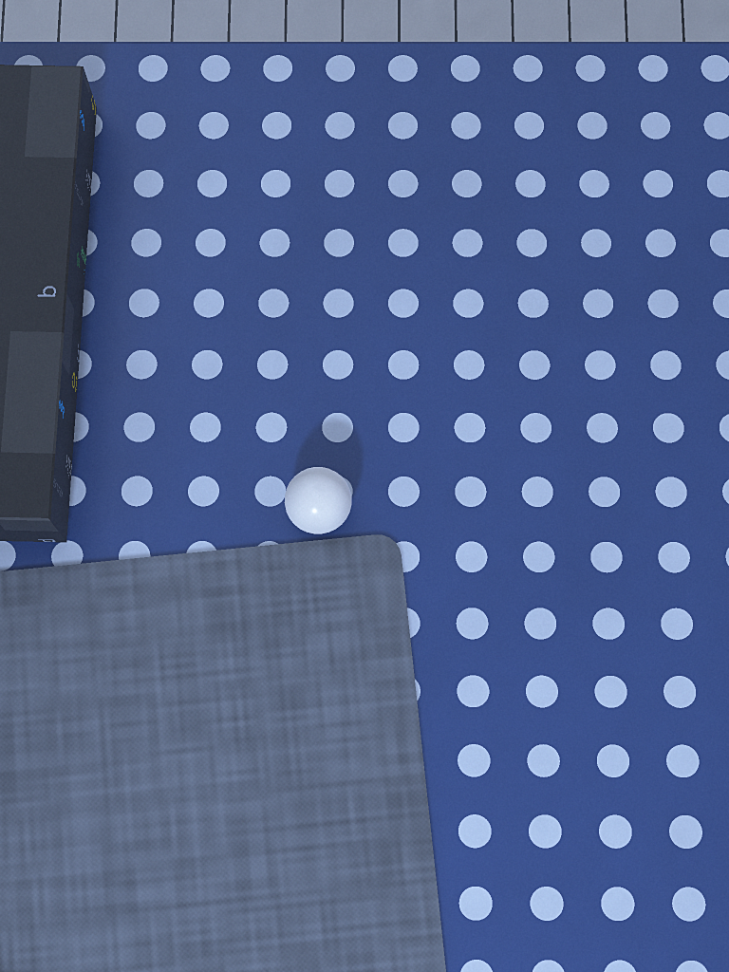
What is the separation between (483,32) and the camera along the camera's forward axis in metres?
1.443

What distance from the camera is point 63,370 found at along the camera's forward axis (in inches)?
25.62

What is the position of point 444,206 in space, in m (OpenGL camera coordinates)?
(0.032, 0.111, -0.701)

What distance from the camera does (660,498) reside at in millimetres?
669

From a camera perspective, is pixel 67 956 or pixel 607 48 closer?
pixel 67 956

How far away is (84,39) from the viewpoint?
1.444 m

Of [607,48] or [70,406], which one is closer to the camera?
[70,406]

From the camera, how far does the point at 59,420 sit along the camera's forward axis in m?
0.645

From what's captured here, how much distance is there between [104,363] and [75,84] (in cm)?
10.7

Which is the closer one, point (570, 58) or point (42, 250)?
point (42, 250)

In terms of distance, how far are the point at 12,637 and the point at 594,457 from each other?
23.0 centimetres

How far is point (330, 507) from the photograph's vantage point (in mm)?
646

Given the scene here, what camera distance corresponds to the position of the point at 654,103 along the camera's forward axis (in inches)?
28.03

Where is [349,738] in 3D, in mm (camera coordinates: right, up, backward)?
(-5, -93, -645)

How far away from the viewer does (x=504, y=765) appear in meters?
0.644

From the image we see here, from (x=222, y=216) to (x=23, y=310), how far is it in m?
0.095

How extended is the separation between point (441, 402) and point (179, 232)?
125 mm
